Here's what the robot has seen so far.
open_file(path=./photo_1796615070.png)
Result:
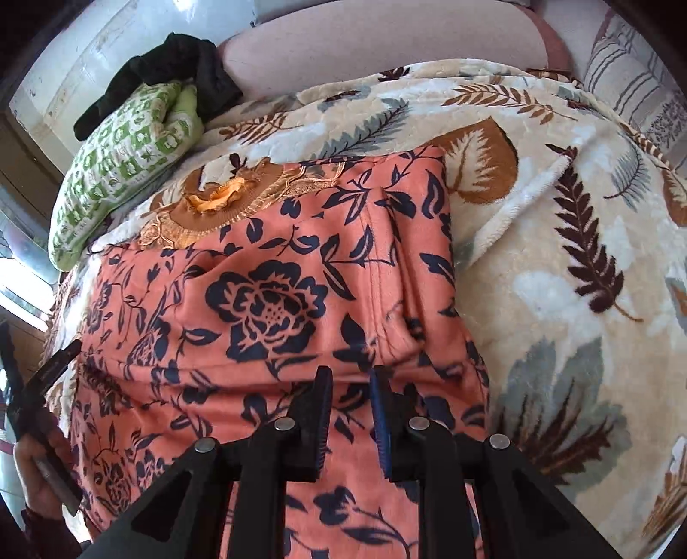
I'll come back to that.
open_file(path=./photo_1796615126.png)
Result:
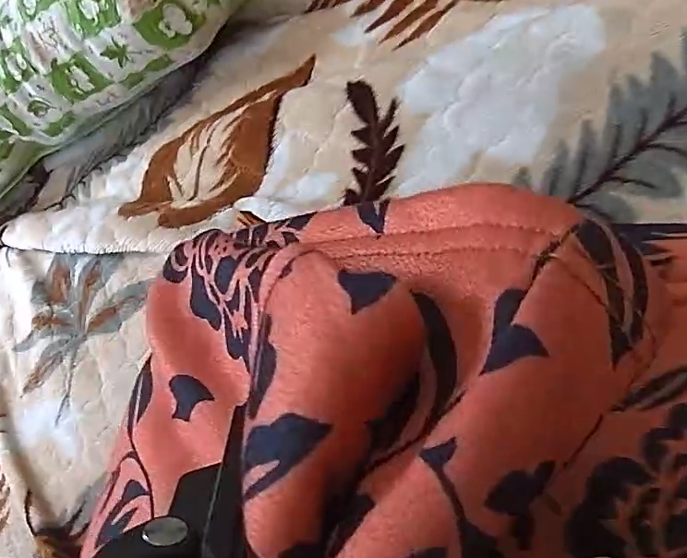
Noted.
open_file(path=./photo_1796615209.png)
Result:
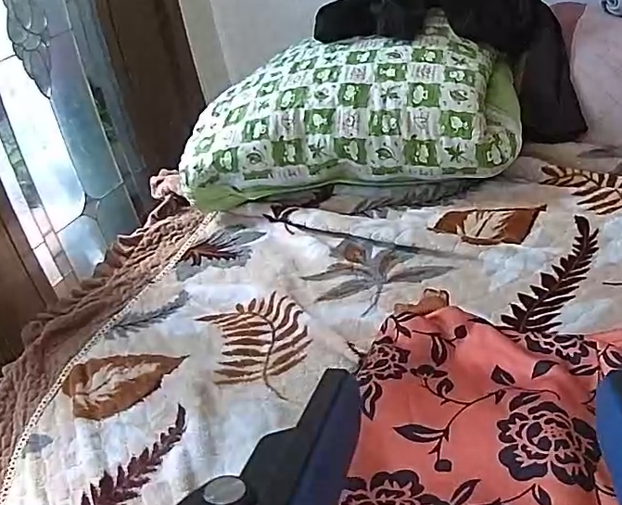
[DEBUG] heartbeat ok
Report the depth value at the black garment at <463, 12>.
0.788 m
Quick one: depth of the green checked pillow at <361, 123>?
0.747 m
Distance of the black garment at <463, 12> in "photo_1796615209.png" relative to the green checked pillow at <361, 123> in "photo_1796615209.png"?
0.251 m
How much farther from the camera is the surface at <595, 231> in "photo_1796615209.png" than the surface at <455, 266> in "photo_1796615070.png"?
0.433 m
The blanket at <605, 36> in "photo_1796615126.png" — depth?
0.222 m
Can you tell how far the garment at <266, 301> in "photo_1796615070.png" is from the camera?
0.155 m
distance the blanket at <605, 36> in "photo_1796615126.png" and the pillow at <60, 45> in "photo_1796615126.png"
0.356 m
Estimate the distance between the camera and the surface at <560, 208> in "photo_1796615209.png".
0.669 m
